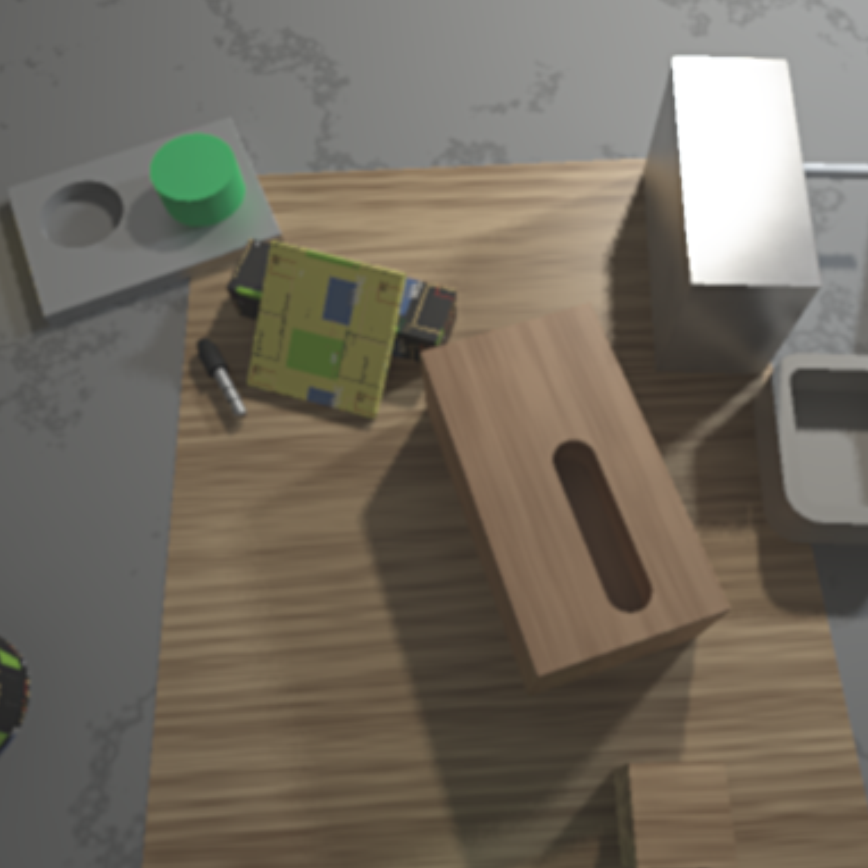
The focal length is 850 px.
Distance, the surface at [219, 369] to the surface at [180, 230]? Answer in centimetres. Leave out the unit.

9.2

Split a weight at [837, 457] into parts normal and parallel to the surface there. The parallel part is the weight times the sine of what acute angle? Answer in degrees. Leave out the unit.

0

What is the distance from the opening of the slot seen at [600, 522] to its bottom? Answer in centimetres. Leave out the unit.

2.3

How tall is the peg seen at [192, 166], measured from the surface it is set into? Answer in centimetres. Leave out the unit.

2.2

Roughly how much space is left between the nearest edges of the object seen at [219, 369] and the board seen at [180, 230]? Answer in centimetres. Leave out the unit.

4.6

